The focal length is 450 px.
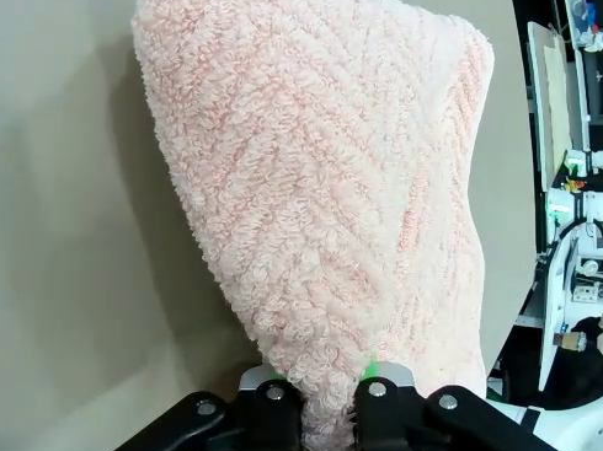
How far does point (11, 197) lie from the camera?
0.107 m

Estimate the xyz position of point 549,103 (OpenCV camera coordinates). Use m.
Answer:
(0.890, -0.440, 1.395)

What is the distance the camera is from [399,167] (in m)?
0.138

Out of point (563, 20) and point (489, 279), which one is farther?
point (563, 20)

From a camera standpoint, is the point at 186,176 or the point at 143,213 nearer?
the point at 186,176

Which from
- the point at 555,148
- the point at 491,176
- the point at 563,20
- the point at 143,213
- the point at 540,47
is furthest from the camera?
the point at 563,20

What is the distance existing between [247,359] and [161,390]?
44mm

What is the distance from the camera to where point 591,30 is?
298.2 cm

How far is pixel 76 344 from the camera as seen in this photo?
124 millimetres

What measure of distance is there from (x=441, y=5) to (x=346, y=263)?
31.9 cm

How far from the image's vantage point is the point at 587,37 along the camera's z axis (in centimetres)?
300.9

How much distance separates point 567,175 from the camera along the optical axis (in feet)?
6.379

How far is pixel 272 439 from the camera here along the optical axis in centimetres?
9.0

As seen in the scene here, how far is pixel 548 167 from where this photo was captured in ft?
4.572

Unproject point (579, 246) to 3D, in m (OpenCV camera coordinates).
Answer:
(1.742, 0.139, 2.432)

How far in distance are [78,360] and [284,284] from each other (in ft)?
0.245

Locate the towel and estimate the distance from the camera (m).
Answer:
(330, 162), 0.109 m

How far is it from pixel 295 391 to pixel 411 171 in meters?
0.082
